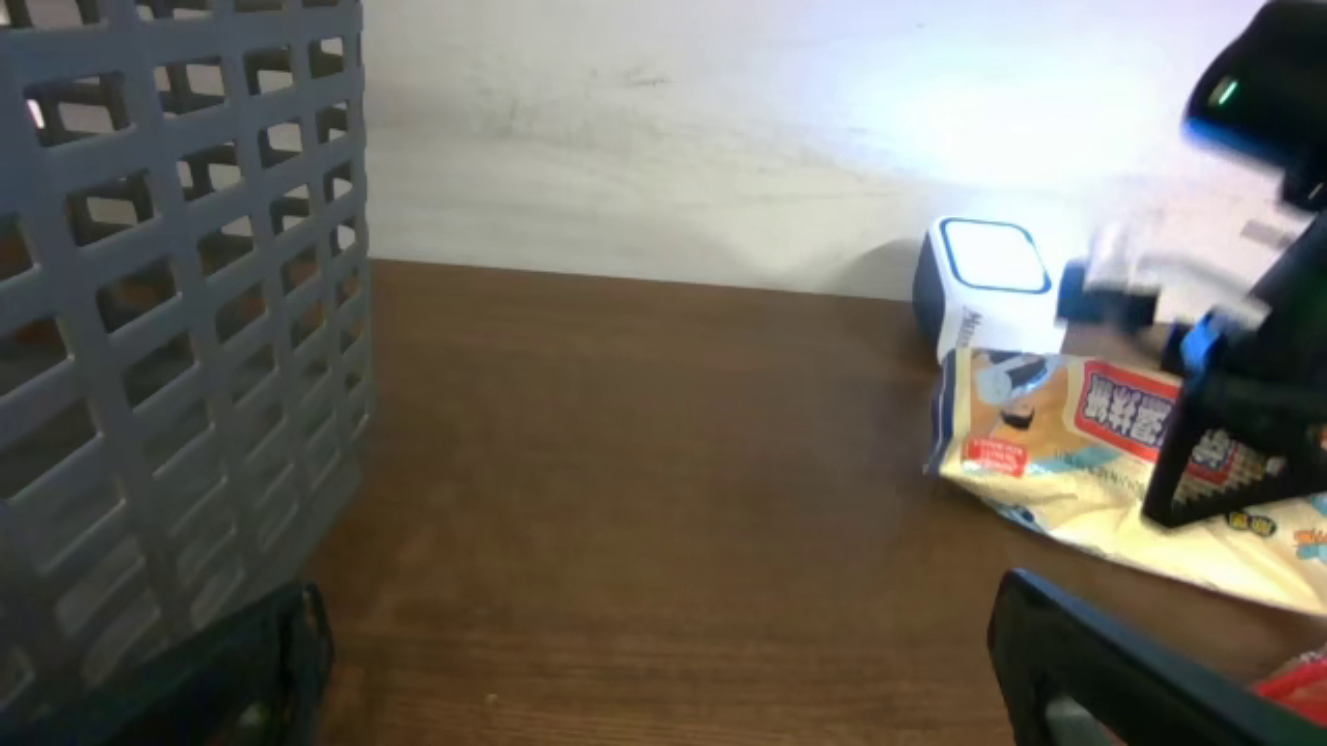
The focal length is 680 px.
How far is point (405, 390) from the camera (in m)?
0.45
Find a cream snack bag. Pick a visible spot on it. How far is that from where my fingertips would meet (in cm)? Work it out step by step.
Where the fingertips would meet: pixel (659, 613), depth ≈ 9.5 cm
Cream snack bag: pixel (1048, 421), depth ≈ 36.1 cm
Ahead = object depth - fingertip depth = 36.1 - 9.5 = 26.6 cm
Right of the fingertips ≈ 20.7 cm
Down from the fingertips ≈ -0.8 cm
Distance = √(ahead² + right² + down²) = √(26.6² + 20.7² + (-0.8)²) = 33.7 cm
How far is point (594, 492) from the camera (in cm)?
37.5
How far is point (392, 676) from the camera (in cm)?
27.0
